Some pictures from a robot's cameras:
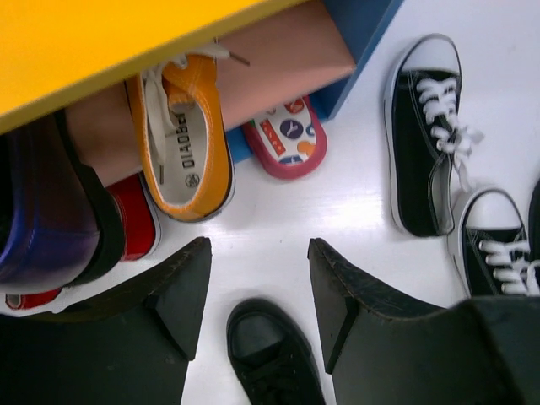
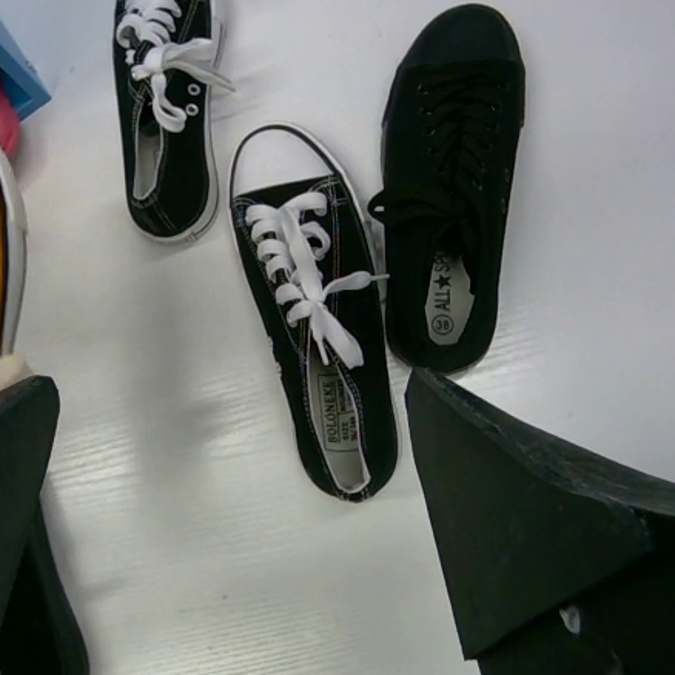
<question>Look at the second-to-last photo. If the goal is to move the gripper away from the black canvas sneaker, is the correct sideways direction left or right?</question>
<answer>left</answer>
